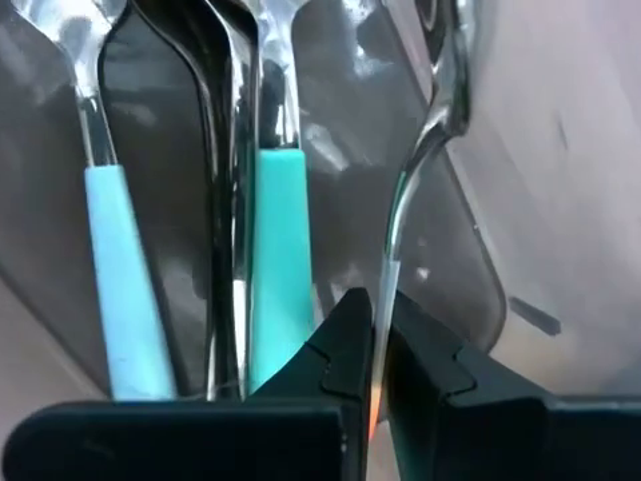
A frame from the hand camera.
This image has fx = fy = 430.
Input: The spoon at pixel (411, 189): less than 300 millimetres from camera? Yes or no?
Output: Yes.
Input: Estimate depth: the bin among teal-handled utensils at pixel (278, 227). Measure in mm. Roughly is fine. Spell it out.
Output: One hundred four millimetres.
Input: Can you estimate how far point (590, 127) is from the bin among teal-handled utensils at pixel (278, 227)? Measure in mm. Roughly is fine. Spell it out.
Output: One hundred nine millimetres.
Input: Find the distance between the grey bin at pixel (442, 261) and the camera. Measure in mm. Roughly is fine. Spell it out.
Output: One hundred thirty-nine millimetres.
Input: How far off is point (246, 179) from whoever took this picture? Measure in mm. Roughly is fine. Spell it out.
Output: One hundred eleven millimetres.
